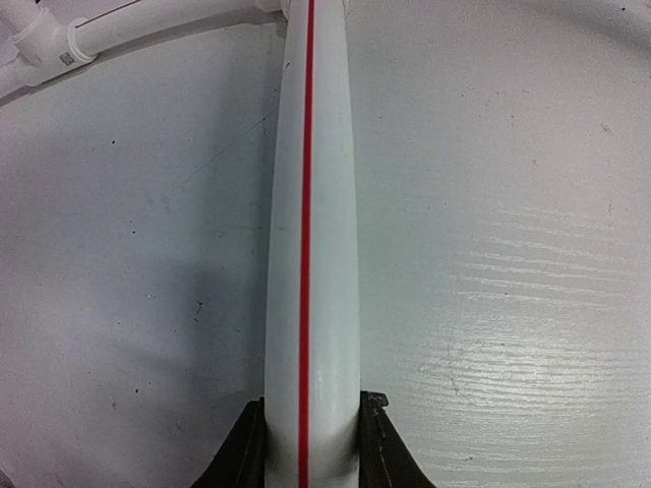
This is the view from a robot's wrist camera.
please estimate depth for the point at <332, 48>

0.123 m

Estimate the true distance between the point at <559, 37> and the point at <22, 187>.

0.311 m

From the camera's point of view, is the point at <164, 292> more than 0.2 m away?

No

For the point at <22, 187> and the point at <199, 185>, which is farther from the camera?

The point at <22, 187>

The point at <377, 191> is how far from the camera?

0.116 m

